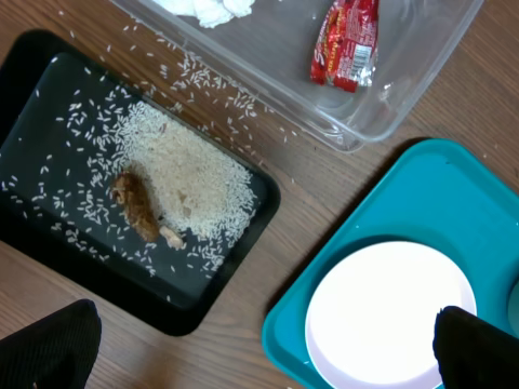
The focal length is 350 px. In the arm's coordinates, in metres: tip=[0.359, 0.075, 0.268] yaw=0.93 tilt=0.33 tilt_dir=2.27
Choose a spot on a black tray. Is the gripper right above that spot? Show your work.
Black tray: at (14, 128)
Going straight down, the gripper lands at: (247, 192)
Gap right in the picture ≈ -0.229 m
Gap up in the picture ≈ 0.065 m
Picture right, in the arm's axes = (cos(yaw), sin(yaw)) = (cos(0.93), sin(0.93)) = (0.598, 0.802)
Picture up, in the arm's axes = (-sin(yaw), cos(yaw)) = (-0.802, 0.598)
Move = gap right × picture right + gap up × picture up = -0.229 × (0.598, 0.802) + 0.065 × (-0.802, 0.598) = (-0.189, -0.145) m
New position = tip + move = (0.359, 0.075) + (-0.189, -0.145) = (0.170, -0.070) m
Length of the move = √((-0.189)² + (-0.145)²) = 0.238 m
Lined up (within 0.02 m)? 0.238 ≥ 0.02, so no
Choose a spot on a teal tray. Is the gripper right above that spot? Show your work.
Teal tray: at (439, 204)
Going straight down, the gripper lands at: (247, 192)
Gap right in the picture ≈ 0.208 m
Gap up in the picture ≈ -0.013 m
Picture right, in the arm's axes = (cos(yaw), sin(yaw)) = (cos(0.93), sin(0.93)) = (0.598, 0.802)
Picture up, in the arm's axes = (-sin(yaw), cos(yaw)) = (-0.802, 0.598)
Move = gap right × picture right + gap up × picture up = 0.208 × (0.598, 0.802) + (-0.013) × (-0.802, 0.598) = (0.135, 0.159) m
New position = tip + move = (0.359, 0.075) + (0.135, 0.159) = (0.494, 0.234) m
Length of the move = √(0.135² + 0.159²) = 0.209 m
Lined up (within 0.02 m)? 0.209 ≥ 0.02, so no
